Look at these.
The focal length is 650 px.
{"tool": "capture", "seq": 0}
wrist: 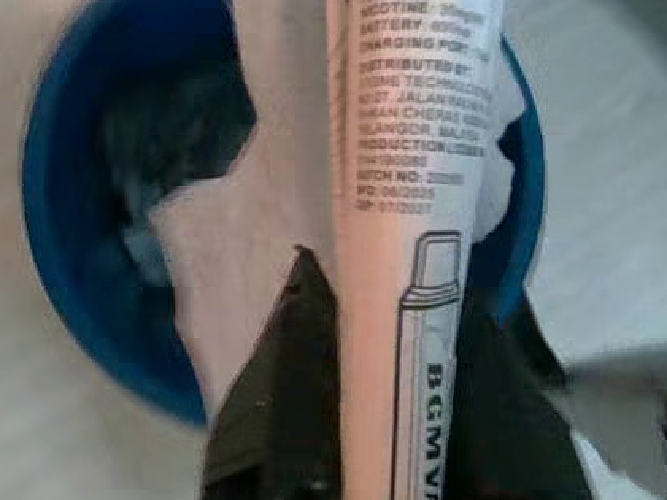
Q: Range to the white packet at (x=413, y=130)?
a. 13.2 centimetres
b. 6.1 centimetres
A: b. 6.1 centimetres
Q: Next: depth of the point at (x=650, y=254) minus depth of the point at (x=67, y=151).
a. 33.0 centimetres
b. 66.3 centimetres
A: a. 33.0 centimetres
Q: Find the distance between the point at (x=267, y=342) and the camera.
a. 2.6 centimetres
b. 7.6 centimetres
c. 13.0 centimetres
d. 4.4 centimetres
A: b. 7.6 centimetres
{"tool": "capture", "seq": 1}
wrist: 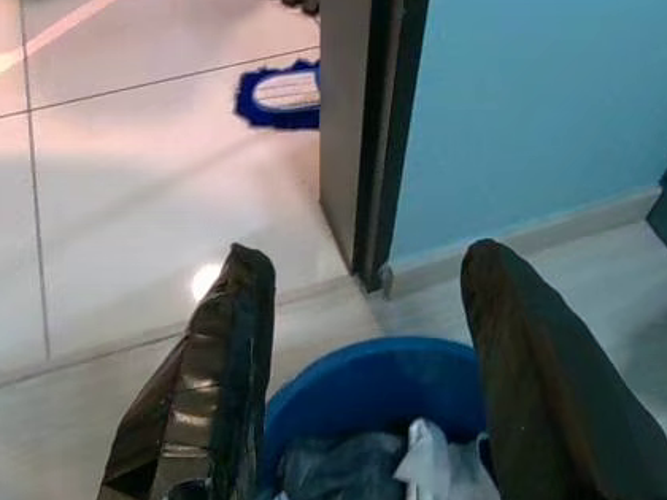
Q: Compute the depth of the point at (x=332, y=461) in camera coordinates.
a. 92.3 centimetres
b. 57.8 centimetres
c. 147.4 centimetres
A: b. 57.8 centimetres
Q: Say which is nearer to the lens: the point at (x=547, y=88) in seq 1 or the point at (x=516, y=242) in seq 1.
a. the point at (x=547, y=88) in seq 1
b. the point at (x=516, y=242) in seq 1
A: a. the point at (x=547, y=88) in seq 1
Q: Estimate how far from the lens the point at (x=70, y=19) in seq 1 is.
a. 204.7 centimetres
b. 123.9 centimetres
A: b. 123.9 centimetres
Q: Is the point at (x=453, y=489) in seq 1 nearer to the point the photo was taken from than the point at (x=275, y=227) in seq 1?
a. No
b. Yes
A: b. Yes
